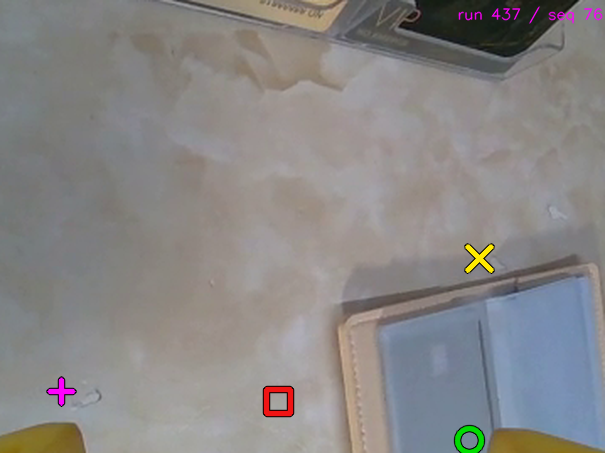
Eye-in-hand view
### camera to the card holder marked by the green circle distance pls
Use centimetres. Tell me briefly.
25.3 cm, roughly.

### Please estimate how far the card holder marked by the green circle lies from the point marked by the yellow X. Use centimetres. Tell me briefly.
approx 7.3 cm

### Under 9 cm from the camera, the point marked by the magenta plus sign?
nope

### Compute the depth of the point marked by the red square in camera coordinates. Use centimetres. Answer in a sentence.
It's roughly 21.2 cm from the lens.

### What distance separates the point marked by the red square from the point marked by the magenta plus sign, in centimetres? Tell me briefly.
Somewhere around 7.0 cm.

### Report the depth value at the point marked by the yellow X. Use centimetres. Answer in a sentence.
The depth is 27.9 cm.

